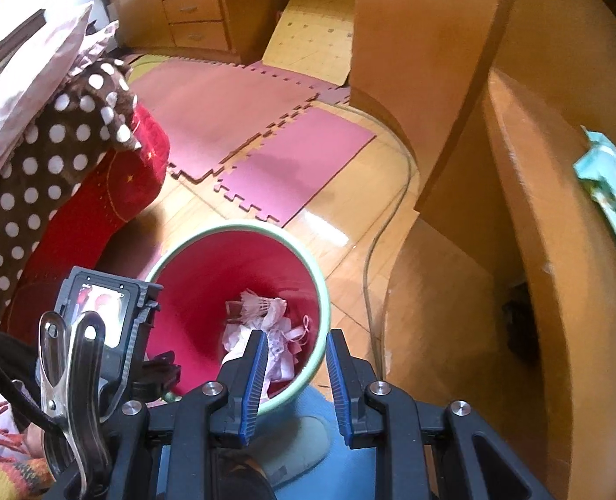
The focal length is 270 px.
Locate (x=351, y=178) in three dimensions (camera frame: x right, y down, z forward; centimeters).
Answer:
(11.9, -19.7, 71.4)

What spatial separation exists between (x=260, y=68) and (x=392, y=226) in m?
0.92

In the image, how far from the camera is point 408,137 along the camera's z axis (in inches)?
24.77

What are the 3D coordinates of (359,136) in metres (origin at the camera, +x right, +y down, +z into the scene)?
(0.164, -0.359, 0.790)

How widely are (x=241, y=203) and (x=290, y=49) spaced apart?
0.81 meters

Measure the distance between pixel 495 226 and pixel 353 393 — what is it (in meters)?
0.44

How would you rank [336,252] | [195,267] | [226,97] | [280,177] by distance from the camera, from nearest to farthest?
[195,267] → [336,252] → [280,177] → [226,97]

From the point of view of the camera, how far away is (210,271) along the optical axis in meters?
0.41

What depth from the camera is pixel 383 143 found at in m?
0.78

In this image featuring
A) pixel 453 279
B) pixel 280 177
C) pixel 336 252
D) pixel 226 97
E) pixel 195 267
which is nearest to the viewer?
pixel 195 267

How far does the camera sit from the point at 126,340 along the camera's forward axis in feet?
0.55

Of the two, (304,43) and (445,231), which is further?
(304,43)

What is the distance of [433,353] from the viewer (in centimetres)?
39.8

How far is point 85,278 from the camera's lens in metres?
0.19

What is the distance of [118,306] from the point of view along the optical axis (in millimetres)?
182

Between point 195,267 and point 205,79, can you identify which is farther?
point 205,79

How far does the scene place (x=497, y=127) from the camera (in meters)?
0.15

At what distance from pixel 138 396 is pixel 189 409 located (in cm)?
15.6

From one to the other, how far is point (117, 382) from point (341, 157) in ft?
2.43

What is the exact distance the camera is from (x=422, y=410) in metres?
0.07

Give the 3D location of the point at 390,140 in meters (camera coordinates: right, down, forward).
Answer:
(0.268, -0.357, 0.794)

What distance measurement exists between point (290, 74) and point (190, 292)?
0.99 m
